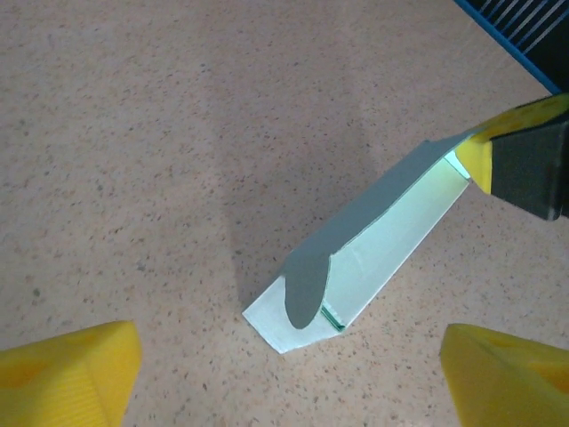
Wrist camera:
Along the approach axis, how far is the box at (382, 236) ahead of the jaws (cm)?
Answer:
10 cm
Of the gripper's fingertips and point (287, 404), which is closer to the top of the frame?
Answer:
the gripper's fingertips
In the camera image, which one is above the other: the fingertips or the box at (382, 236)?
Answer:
the box at (382, 236)
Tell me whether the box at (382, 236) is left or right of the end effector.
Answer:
right
